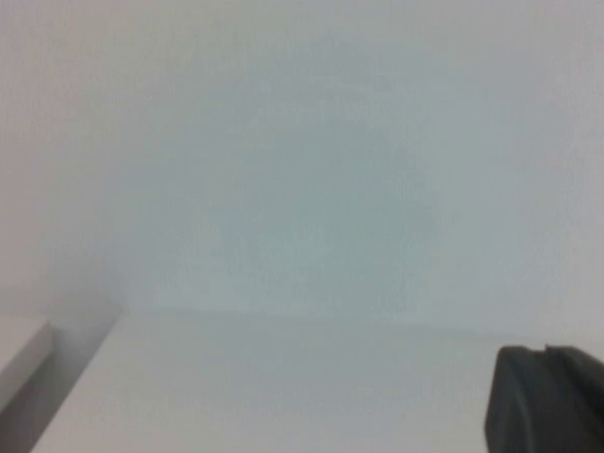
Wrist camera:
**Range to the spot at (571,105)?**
53.5 cm

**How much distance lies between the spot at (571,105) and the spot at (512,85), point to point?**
5.3 cm

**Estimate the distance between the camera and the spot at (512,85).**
53.3 cm

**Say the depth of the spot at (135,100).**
56.2 cm

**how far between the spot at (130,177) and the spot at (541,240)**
38.3 cm

